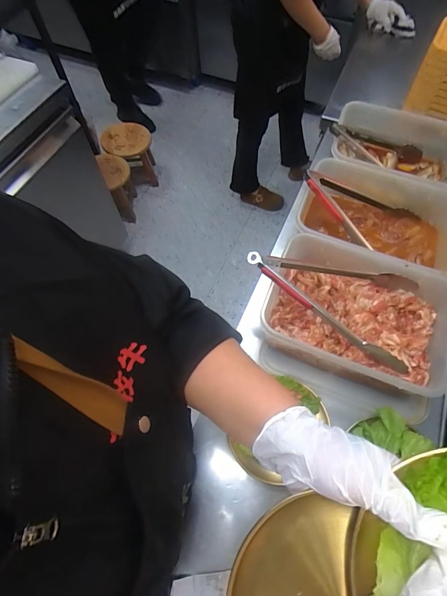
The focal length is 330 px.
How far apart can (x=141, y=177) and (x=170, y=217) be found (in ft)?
1.01

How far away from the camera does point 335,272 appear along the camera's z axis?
22.49 inches

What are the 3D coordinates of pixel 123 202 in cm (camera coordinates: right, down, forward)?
(-51.7, -49.6, 181.8)

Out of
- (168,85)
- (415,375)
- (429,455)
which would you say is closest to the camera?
(429,455)

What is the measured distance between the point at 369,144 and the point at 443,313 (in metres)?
0.46

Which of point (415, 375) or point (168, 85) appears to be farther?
point (168, 85)

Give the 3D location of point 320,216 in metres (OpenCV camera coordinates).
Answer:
(0.218, -0.180, 0.738)

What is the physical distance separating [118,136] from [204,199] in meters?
0.52

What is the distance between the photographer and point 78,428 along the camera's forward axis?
0.717 feet

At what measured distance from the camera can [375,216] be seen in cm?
71.1

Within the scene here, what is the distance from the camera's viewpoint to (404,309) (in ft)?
1.92

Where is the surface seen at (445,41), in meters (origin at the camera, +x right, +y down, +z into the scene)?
(0.500, -0.575, 0.737)

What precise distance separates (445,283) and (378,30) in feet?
3.34

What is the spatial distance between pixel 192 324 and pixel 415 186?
0.59 meters

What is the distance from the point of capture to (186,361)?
0.35 metres

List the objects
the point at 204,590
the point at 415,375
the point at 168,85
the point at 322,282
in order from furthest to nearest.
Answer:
the point at 168,85, the point at 322,282, the point at 415,375, the point at 204,590

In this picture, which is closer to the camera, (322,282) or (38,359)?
(38,359)

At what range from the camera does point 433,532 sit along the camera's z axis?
19.6 cm

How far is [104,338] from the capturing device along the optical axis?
0.849 feet

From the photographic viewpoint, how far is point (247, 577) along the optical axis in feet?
0.81

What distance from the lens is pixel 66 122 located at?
1157 mm

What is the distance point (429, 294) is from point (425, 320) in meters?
0.05

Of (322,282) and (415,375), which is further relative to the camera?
(322,282)
